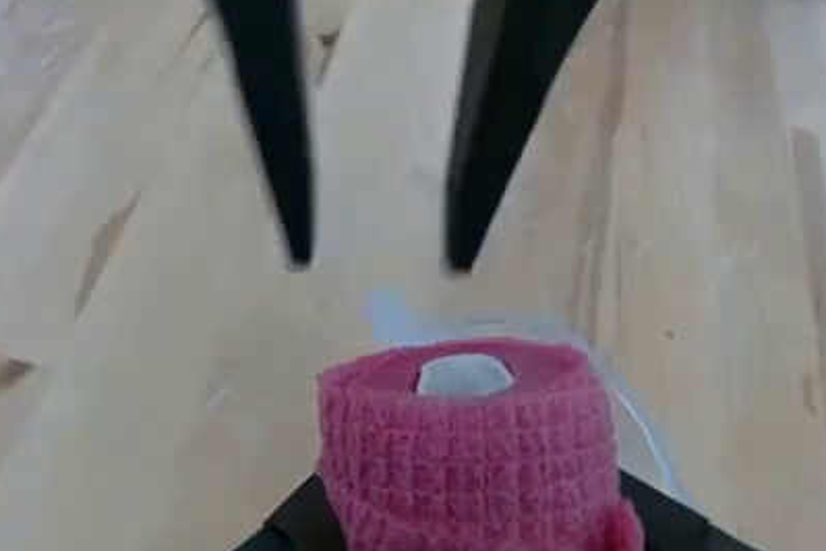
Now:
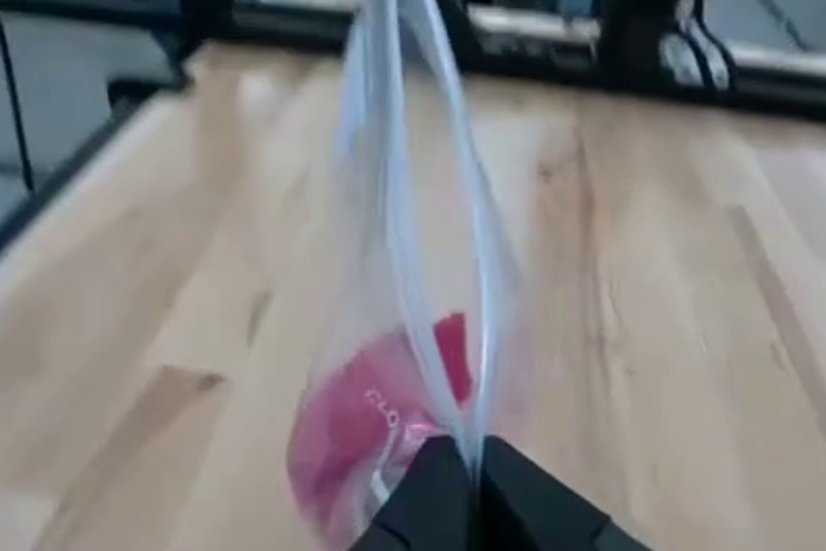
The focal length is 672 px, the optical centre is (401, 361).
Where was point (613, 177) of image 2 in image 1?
[658, 58]
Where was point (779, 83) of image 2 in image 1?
out of view
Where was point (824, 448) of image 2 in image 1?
out of view
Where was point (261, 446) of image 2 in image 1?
[72, 502]
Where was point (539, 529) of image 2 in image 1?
on the gripper
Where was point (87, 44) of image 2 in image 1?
out of view
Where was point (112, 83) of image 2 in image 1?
out of view
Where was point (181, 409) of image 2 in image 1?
out of view
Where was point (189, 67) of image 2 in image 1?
out of view
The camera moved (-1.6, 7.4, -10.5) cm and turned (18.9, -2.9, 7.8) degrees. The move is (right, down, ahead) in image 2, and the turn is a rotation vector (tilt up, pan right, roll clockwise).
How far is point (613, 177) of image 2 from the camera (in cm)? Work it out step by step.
Match in image 1: (658, 58)
Lens distortion: small
With the camera's turn undone = (658, 58) rotated by (-18.9, 2.9, -7.8) degrees = (646, 263)
Disparity in y = 263 - 177 = 86 px
Pixels from centre = 263 - 361 = -98 px
Depth = (focal length * move down - pixels from centre * move ahead) / disparity = (672 * 7.4 - (-98) * (-10.5)) / 86 = (4972.8 - 1029) / 86 = 3943.8 / 86 = 45.9 cm
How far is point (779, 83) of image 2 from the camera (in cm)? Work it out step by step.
Match in image 1: out of view, so can't triangulate
Depth ≈ 57.2 cm
